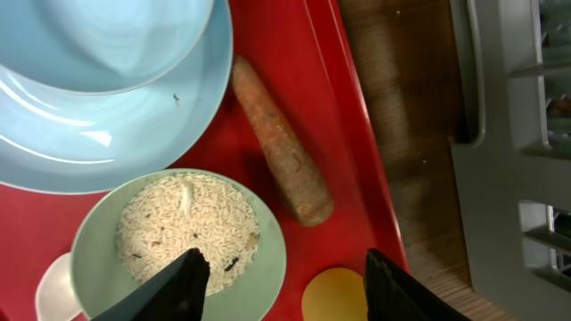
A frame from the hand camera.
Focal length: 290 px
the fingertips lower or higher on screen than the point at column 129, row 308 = higher
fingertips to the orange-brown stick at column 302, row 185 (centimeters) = 9.5
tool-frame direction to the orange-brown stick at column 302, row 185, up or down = down
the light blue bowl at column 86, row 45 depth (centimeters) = 17.2
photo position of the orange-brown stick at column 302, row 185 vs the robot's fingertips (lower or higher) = higher
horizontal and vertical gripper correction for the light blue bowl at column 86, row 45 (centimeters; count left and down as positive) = (12.0, -5.9)
